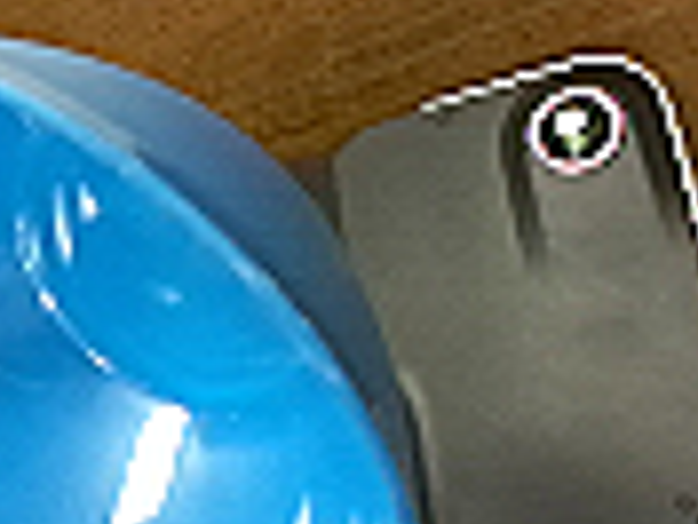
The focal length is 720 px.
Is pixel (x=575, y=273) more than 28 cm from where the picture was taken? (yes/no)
yes
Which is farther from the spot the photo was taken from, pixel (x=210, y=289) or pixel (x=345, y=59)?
pixel (x=345, y=59)
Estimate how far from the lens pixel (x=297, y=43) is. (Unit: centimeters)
79.5 cm
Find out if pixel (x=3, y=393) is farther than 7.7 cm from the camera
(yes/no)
yes
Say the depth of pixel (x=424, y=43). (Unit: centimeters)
67.6 cm
